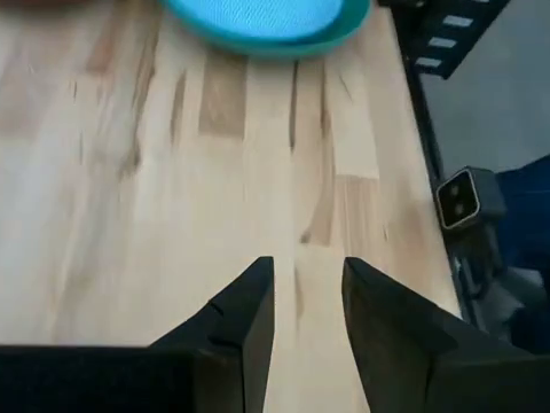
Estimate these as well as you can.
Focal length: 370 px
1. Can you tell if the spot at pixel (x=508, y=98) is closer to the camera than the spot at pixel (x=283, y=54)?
no
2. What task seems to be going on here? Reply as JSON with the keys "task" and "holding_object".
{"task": "unclear, possibly moving towards a dish", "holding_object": false}
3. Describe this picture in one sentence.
Two black gripper fingers reach over a light wooden tabletop with a round teal dish at the top and some dark equipment off to the right.
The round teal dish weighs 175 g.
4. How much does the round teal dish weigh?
175 g
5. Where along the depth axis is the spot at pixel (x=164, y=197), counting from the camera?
0.310 meters
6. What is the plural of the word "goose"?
Geese
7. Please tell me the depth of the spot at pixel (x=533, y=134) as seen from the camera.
1.540 meters
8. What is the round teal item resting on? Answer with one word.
Table
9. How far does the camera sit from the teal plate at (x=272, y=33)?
0.399 meters
